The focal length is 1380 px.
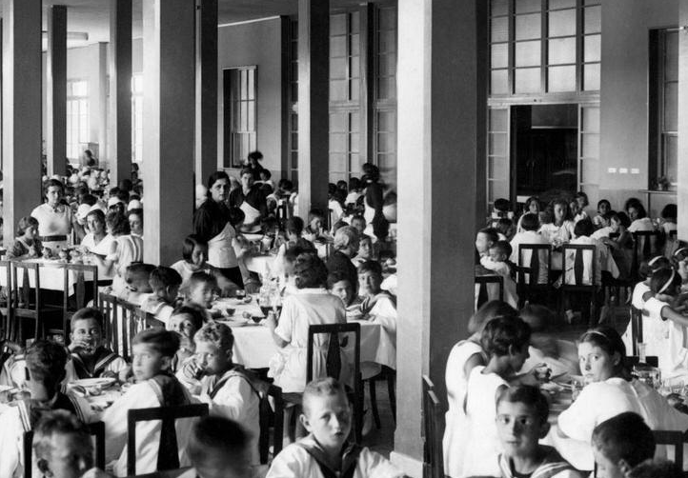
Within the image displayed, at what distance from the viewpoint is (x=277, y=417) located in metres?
5.28

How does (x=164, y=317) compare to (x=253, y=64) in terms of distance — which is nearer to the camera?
(x=164, y=317)

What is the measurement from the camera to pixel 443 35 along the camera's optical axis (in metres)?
7.11

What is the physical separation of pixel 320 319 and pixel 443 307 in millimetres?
667

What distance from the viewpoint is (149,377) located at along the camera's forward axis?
4.93 metres

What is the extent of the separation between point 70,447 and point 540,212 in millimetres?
13308

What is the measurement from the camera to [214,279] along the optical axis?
7.68 metres

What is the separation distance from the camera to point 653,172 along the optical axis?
1666cm

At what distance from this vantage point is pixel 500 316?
521 cm

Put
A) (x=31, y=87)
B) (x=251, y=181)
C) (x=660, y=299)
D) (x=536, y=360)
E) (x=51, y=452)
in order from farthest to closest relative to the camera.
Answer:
(x=251, y=181) → (x=31, y=87) → (x=660, y=299) → (x=536, y=360) → (x=51, y=452)

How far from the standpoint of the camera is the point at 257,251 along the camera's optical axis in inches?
452

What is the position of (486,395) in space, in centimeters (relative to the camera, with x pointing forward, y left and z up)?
(499, -51, -57)

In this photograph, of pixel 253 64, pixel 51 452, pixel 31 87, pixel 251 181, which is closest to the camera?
pixel 51 452

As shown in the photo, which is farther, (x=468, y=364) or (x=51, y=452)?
(x=468, y=364)

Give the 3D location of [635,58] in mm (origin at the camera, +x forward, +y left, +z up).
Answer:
(16761, -3472, 2153)

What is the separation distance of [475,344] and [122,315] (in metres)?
2.58

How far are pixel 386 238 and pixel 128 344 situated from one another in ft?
20.5

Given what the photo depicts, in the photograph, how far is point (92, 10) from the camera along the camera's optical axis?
2317 centimetres

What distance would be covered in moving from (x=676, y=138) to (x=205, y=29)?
615cm

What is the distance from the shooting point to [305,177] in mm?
15709

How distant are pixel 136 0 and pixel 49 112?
2497 mm

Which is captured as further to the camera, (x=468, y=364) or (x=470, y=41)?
(x=470, y=41)

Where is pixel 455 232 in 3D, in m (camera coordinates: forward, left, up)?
(7.15, -0.57, 0.03)
